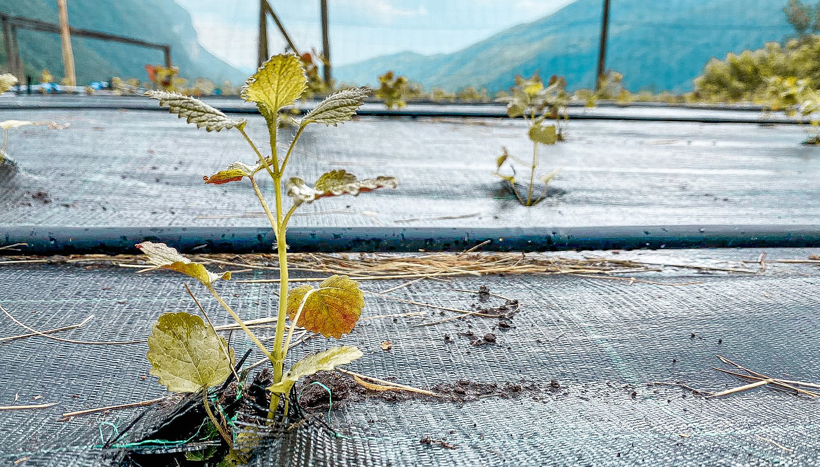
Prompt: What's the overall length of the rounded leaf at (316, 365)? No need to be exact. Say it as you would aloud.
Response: Fifty-seven millimetres

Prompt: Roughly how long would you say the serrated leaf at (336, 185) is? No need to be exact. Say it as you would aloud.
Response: Sixty-four millimetres

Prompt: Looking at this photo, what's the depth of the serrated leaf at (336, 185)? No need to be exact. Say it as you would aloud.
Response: Four hundred millimetres

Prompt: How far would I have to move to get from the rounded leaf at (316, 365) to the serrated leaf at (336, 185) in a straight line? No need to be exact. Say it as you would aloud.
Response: One hundred five millimetres

